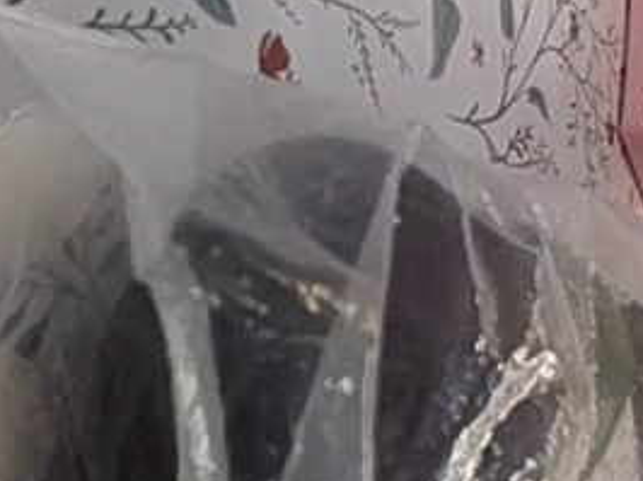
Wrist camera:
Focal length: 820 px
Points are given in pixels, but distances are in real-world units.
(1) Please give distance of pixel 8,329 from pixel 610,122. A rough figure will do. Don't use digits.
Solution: Three hundred seventy-six millimetres.
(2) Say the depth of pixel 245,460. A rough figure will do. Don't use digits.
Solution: Ninety-eight millimetres.
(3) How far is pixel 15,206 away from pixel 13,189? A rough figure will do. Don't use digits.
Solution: Three millimetres.
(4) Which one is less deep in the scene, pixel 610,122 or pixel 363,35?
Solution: Pixel 363,35.
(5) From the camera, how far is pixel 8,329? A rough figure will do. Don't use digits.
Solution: One hundred eight millimetres.
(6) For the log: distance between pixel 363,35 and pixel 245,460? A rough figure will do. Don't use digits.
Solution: One hundred thirty-nine millimetres.
